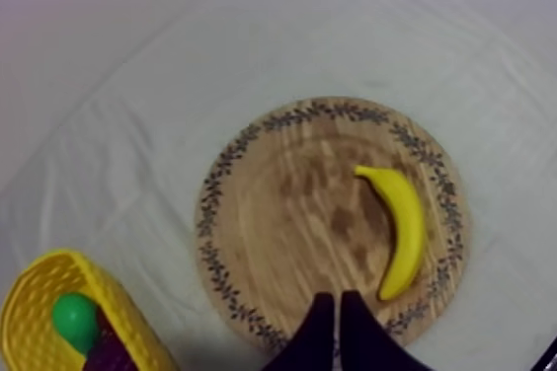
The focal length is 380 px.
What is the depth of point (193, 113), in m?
0.516
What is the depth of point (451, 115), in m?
0.477
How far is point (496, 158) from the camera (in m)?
0.455
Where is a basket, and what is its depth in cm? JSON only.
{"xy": [37, 297], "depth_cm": 37.2}
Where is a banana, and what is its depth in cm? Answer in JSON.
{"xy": [401, 229], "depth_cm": 42.0}
